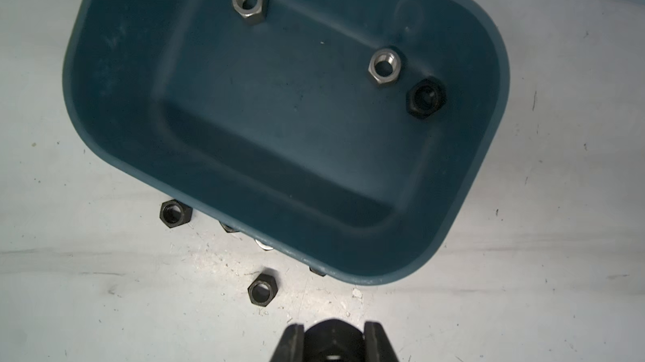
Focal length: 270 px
gripper opening for the black nut located at (x=425, y=98) (cm): 3.0
the black nut located at (x=425, y=98) distance from viewpoint (cm): 20.6
